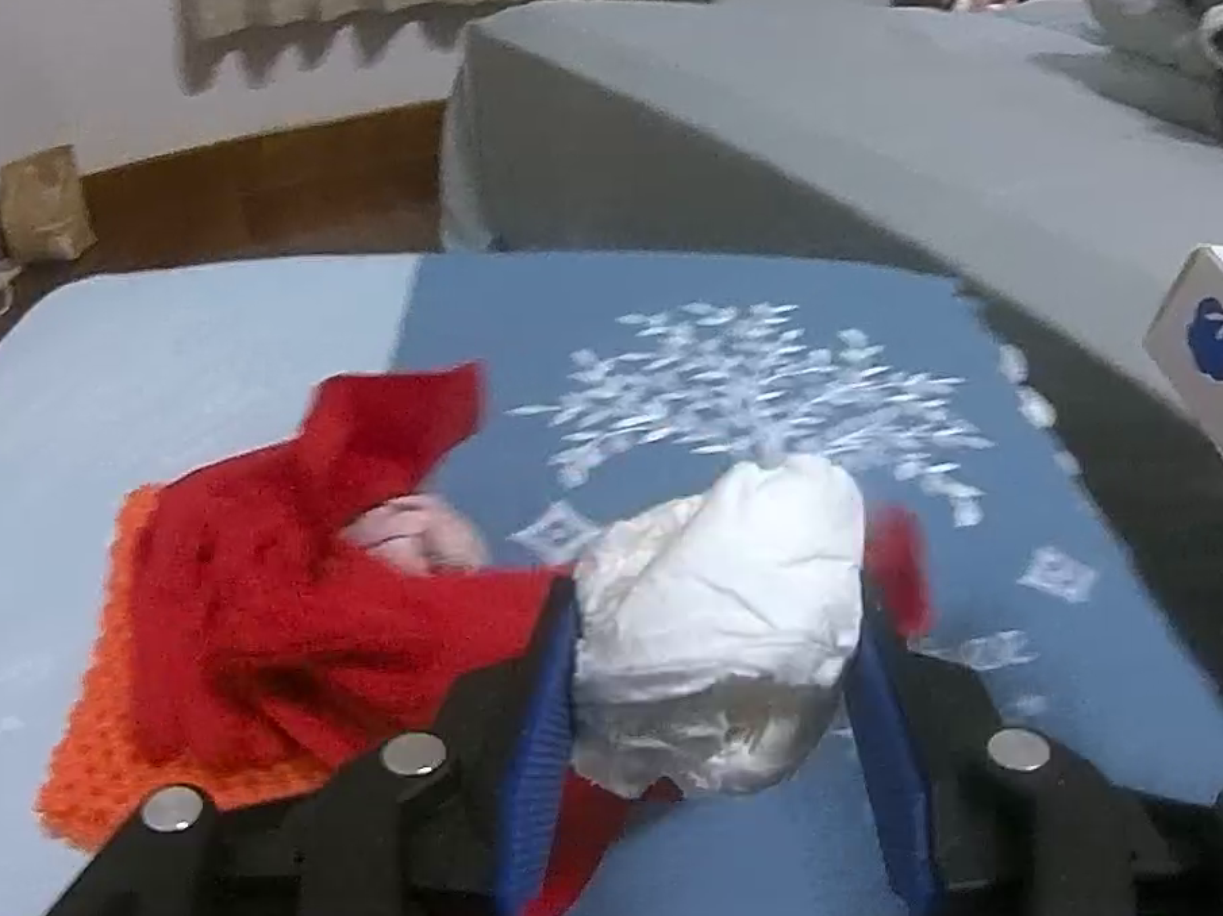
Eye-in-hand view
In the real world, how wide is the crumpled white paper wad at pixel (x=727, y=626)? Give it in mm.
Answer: 36
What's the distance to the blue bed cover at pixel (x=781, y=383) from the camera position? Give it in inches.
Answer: 15.6
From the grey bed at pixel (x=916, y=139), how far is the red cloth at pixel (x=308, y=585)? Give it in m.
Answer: 0.901
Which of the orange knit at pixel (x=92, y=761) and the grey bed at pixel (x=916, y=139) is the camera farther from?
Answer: grey bed
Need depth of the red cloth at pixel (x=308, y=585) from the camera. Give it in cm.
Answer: 21.9
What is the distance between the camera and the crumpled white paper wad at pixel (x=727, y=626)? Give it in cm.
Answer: 9.8
